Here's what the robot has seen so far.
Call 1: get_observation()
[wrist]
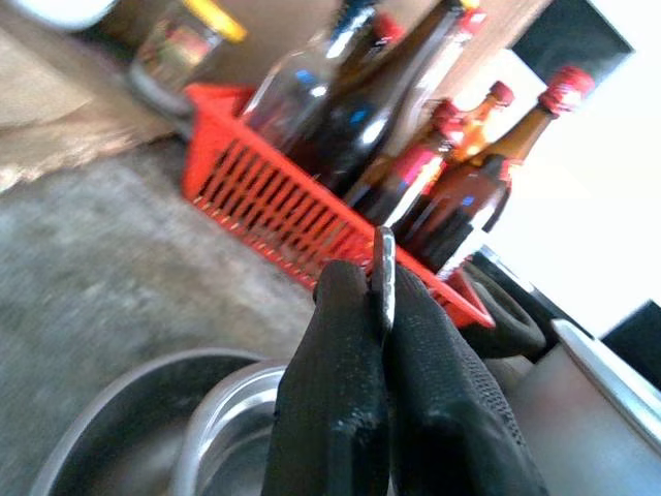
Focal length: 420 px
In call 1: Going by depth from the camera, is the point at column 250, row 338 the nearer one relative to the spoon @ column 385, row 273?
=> no
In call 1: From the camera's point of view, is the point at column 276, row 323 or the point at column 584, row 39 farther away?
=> Comparing how far the point at column 584, row 39 and the point at column 276, row 323 are from the camera, the farther is the point at column 584, row 39.
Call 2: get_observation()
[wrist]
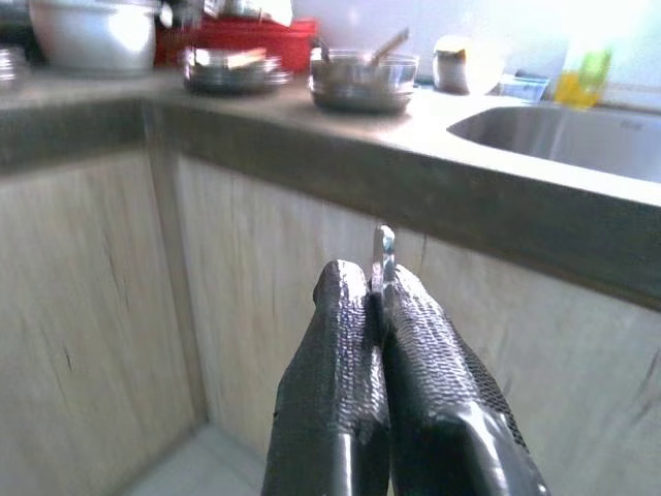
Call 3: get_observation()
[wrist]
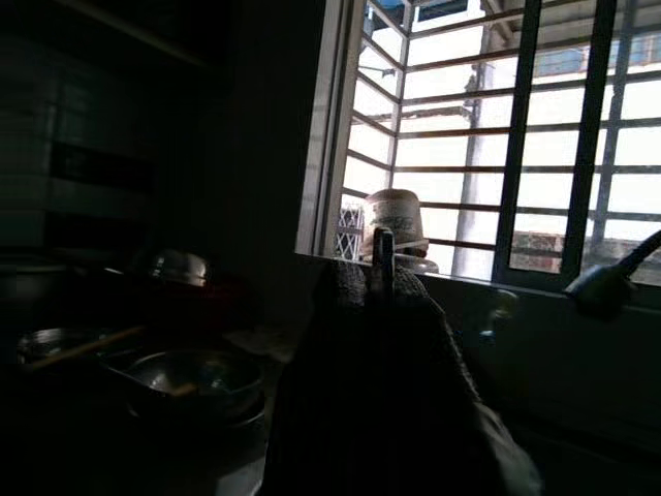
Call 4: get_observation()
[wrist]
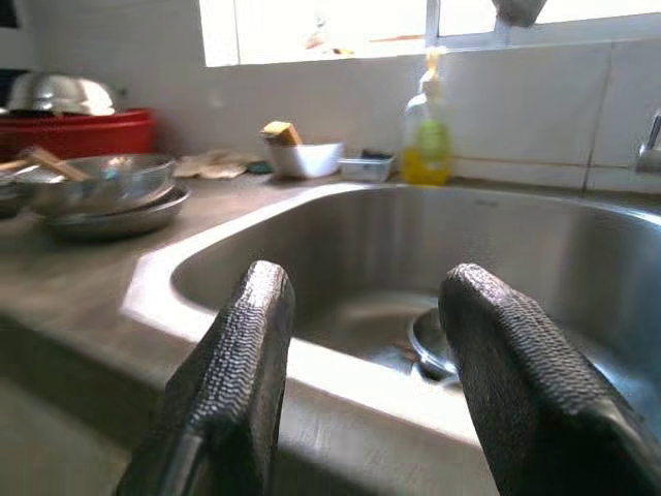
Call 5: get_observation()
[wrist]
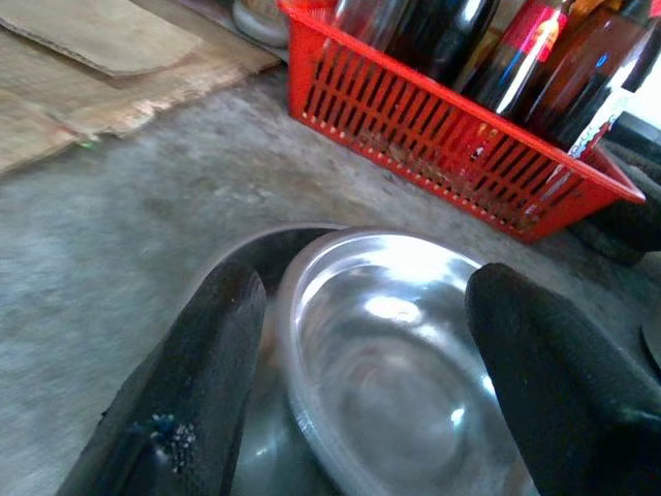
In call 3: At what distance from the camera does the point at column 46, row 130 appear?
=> The depth of the point at column 46, row 130 is 1102 mm.
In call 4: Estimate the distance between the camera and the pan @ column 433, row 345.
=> In camera coordinates, the pan @ column 433, row 345 has a depth of 567 mm.
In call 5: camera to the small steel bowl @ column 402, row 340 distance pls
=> Seen from the camera, the small steel bowl @ column 402, row 340 lies at a depth of 192 mm.
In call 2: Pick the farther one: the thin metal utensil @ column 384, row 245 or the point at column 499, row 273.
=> Out of the thin metal utensil @ column 384, row 245 and the point at column 499, row 273, the one further from the camera is the point at column 499, row 273.
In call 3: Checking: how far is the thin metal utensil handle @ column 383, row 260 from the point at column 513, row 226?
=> The estimated distance from the point at column 513, row 226 to the thin metal utensil handle @ column 383, row 260 is 756 mm.
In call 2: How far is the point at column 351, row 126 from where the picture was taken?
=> From the lens, the point at column 351, row 126 is about 498 mm away.
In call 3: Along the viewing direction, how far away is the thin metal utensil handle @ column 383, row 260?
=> Seen from the camera, the thin metal utensil handle @ column 383, row 260 lies at a depth of 95 mm.
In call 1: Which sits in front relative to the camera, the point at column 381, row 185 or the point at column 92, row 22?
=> Checking the point at column 381, row 185 against the point at column 92, row 22, the one with less depth is the point at column 381, row 185.
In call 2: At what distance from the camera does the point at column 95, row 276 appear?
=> The picture puts the point at column 95, row 276 at a depth of 684 mm.
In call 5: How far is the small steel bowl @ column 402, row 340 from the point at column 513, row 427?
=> The vector from the small steel bowl @ column 402, row 340 to the point at column 513, row 427 has a length of 118 mm.
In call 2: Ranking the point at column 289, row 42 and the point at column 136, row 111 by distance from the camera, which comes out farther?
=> Of the point at column 289, row 42 and the point at column 136, row 111, the one with the larger depth is the point at column 289, row 42.
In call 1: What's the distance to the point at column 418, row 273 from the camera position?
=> The camera sees the point at column 418, row 273 at a depth of 329 mm.
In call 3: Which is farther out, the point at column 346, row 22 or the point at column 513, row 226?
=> Of the pair the point at column 346, row 22 and the point at column 513, row 226, the one farther out is the point at column 346, row 22.
